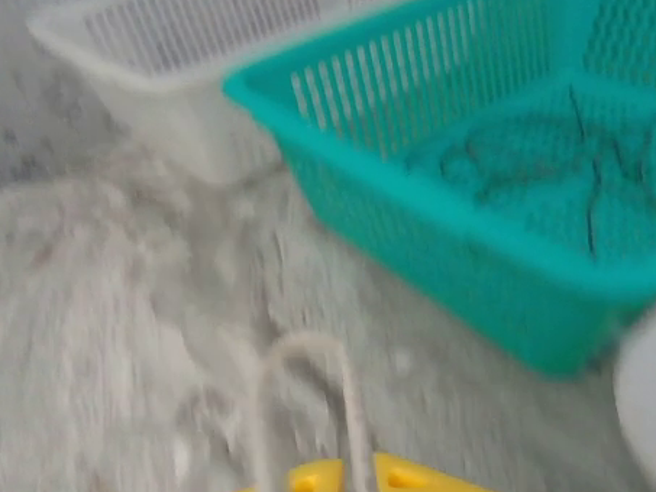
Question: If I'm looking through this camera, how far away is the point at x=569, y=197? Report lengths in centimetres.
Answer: 36.4

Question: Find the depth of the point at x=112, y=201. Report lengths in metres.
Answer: 0.434

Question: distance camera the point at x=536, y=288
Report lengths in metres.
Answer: 0.205

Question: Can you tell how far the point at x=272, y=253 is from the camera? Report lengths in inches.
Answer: 14.3

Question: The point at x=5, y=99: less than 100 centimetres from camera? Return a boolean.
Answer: true

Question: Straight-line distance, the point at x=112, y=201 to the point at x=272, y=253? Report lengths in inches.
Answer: 6.0

